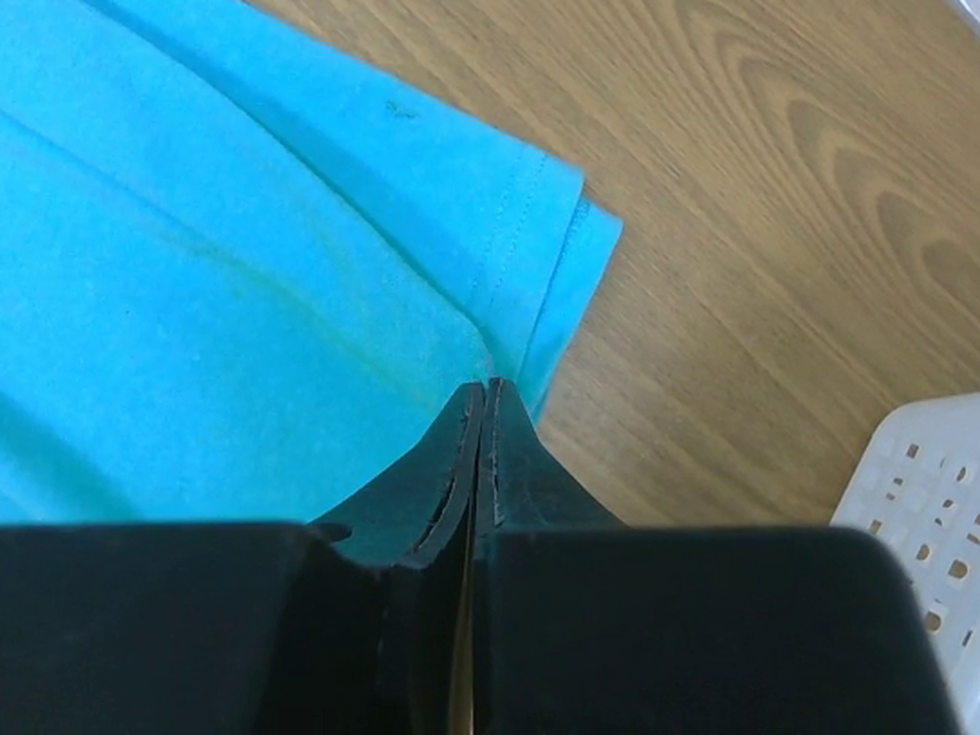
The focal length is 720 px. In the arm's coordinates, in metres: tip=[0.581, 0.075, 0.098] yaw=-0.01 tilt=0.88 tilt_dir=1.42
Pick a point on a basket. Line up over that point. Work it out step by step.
Basket: at (968, 483)
Spot straight below the gripper: (463, 372)
Offset right in the image ≈ 0.111 m
Offset up in the image ≈ -0.023 m
Image right, in the arm's axes = (cos(yaw), sin(yaw)) = (cos(-0.01), sin(-0.01)) = (1.000, -0.010)
Image up, in the arm's axes = (-sin(yaw), cos(yaw)) = (0.010, 1.000)
Move = offset right * image right + offset up * image up = 0.111 * (1.000, -0.010) + (-0.023) * (0.010, 1.000) = (0.111, -0.024) m
Goal = tip + move = (0.581, 0.075) + (0.111, -0.024) = (0.692, 0.051) m
Length of the move = sqrt(0.111^2 + (-0.024)^2) = 0.114 m
Lined up before the move (within 0.02 m)? 0.114 >= 0.02, so no
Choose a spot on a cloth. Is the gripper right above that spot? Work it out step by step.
Cloth: at (230, 255)
Spot straight below the gripper: (463, 372)
Offset right in the image ≈ -0.064 m
Offset up in the image ≈ 0.034 m
Image right, in the arm's axes = (cos(yaw), sin(yaw)) = (cos(-0.01), sin(-0.01)) = (1.000, -0.010)
Image up, in the arm's axes = (-sin(yaw), cos(yaw)) = (0.010, 1.000)
Move = offset right * image right + offset up * image up = -0.064 * (1.000, -0.010) + 0.034 * (0.010, 1.000) = (-0.064, 0.035) m
Goal = tip + move = (0.581, 0.075) + (-0.064, 0.035) = (0.517, 0.110) m
Length of the move = sqrt((-0.064)^2 + 0.035^2) = 0.073 m
Lined up (within 0.02 m)? 0.073 >= 0.02, so no
